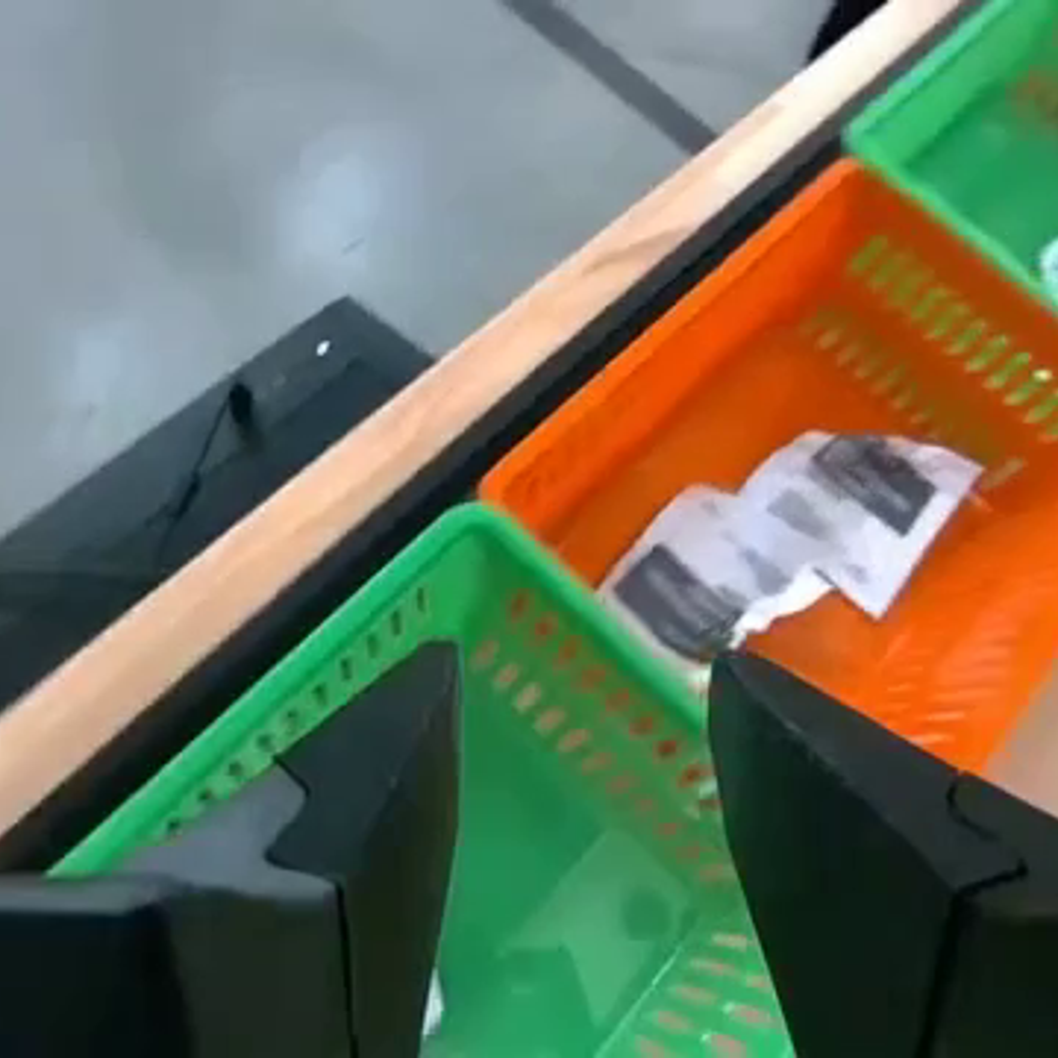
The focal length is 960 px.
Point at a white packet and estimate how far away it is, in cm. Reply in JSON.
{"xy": [868, 489], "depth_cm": 26.9}
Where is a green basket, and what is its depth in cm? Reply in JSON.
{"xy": [601, 950], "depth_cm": 21.3}
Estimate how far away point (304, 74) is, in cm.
143.2
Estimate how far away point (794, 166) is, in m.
0.32
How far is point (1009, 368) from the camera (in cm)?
25.5
